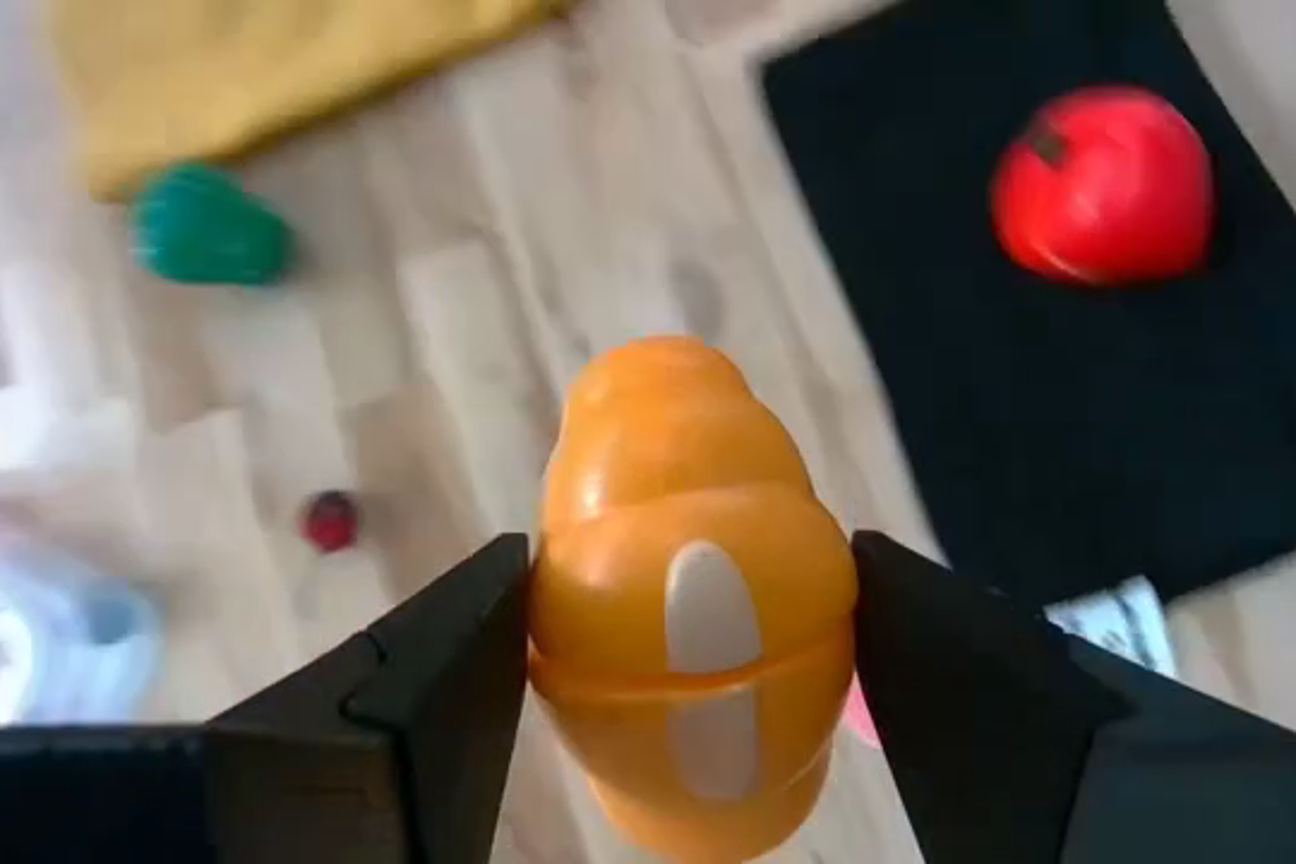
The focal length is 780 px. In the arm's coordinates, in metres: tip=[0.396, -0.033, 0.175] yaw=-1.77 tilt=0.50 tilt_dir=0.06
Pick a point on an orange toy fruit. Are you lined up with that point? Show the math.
Orange toy fruit: pixel (685, 598)
Where the gripper would land: (702, 574)
Offset right in the picture ≈ 0.000 m
Offset up in the picture ≈ -0.001 m
Picture right, in the arm's axes = (cos(yaw), sin(yaw)) = (cos(-1.77), sin(-1.77)) = (-0.198, -0.980)
Picture up, in the arm's axes = (-sin(yaw), cos(yaw)) = (0.980, -0.198)
Move = offset right * picture right + offset up * picture up = 0.000 * (-0.198, -0.980) + (-0.001) * (0.980, -0.198) = (-0.001, 0.000) m
Target = tip + move = (0.396, -0.033) + (-0.001, 0.000) = (0.395, -0.033) m
Length of the move = sqrt((-0.001)^2 + 0.000^2) = 0.001 m
Lined up (within 0.02 m)? 0.001 < 0.02, so yes
